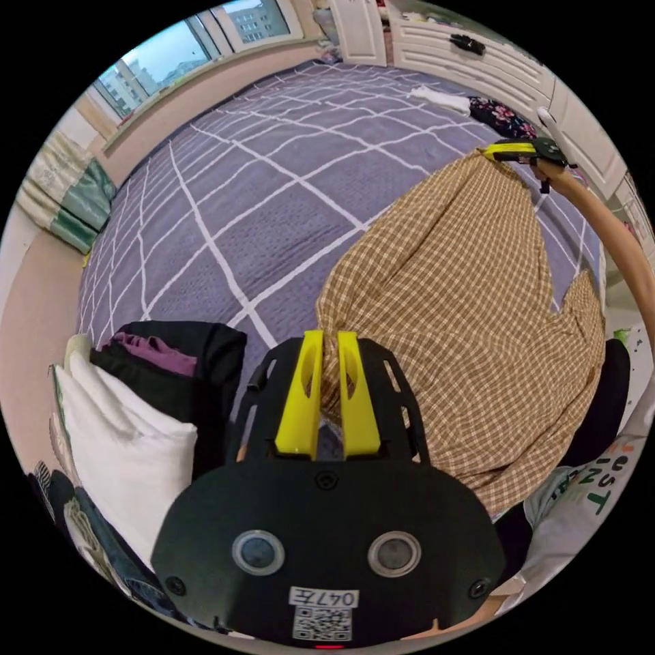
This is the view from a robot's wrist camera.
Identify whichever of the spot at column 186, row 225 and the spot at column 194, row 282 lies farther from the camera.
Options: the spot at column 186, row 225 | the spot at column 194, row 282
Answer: the spot at column 186, row 225
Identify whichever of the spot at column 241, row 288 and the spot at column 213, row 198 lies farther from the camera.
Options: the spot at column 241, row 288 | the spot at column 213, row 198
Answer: the spot at column 213, row 198
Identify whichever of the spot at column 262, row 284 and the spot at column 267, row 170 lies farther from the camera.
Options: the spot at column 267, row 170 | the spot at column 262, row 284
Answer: the spot at column 267, row 170
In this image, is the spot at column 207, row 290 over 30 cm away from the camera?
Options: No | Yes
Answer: No
